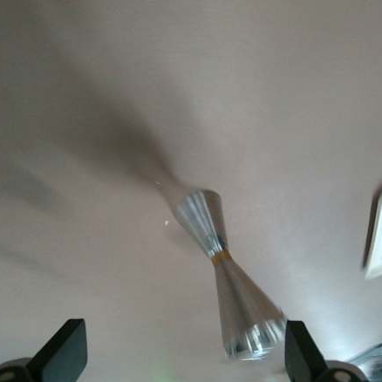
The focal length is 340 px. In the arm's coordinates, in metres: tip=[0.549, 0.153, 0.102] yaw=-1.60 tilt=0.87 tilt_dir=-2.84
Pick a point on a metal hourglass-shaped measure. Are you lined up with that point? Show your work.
Metal hourglass-shaped measure: at (221, 266)
Where the gripper would land if lowered straight down: (131, 186)
Gap right in the image ≈ 0.041 m
Gap up in the image ≈ -0.036 m
Image right, in the arm's axes = (cos(yaw), sin(yaw)) = (cos(-1.60), sin(-1.60)) = (-0.029, -1.000)
Image up, in the arm's axes = (-sin(yaw), cos(yaw)) = (1.000, -0.029)
Move = gap right × image right + gap up × image up = 0.041 × (-0.029, -1.000) + (-0.036) × (1.000, -0.029) = (-0.037, -0.040) m
Goal = tip + move = (0.549, 0.153) + (-0.037, -0.040) = (0.512, 0.113) m
Distance to move = √((-0.037)² + (-0.040)²) = 0.054 m
Lined up (within 0.02 m)? 0.054 ≥ 0.02, so no
